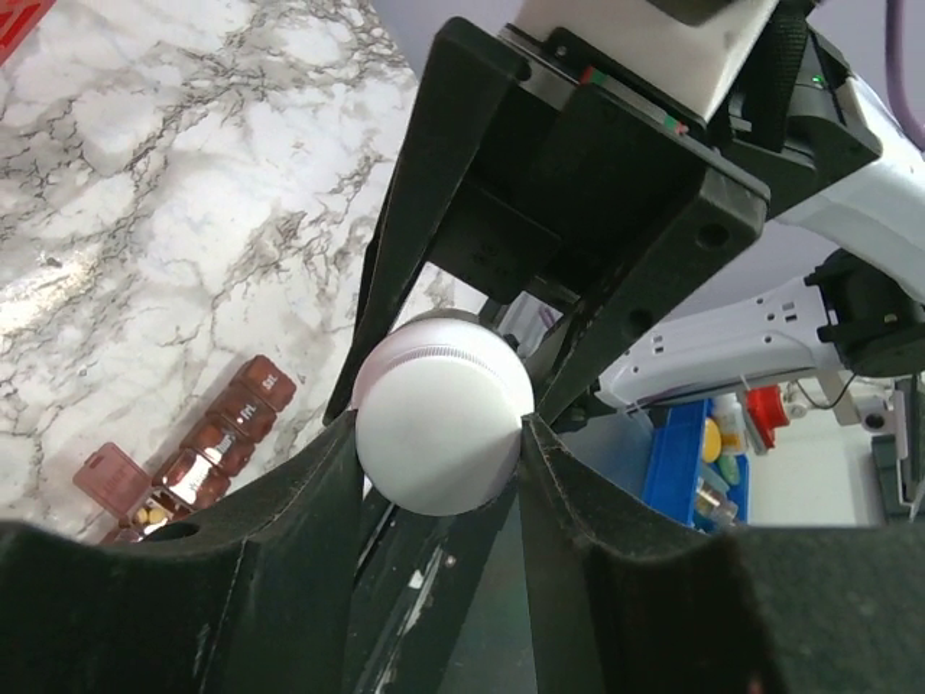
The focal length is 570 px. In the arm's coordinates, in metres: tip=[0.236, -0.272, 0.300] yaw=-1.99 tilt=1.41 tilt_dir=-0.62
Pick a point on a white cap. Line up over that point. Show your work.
White cap: at (441, 417)
Going straight down, the gripper lands at: (442, 425)
Offset right in the picture ≈ -0.015 m
Offset up in the picture ≈ -0.004 m
Picture right, in the arm's axes = (cos(yaw), sin(yaw)) = (cos(-1.99), sin(-1.99)) = (-0.407, -0.913)
Picture up, in the arm's axes = (-sin(yaw), cos(yaw)) = (0.913, -0.407)
Move = offset right · picture right + offset up · picture up = -0.015 · (-0.407, -0.913) + (-0.004) · (0.913, -0.407) = (0.002, 0.015) m
Target = tip + move = (0.236, -0.272) + (0.002, 0.015) = (0.238, -0.257) m
Length of the move = √(0.002² + 0.015²) = 0.015 m
Lined up before moving (within 0.02 m)? 0.015 < 0.02, so yes
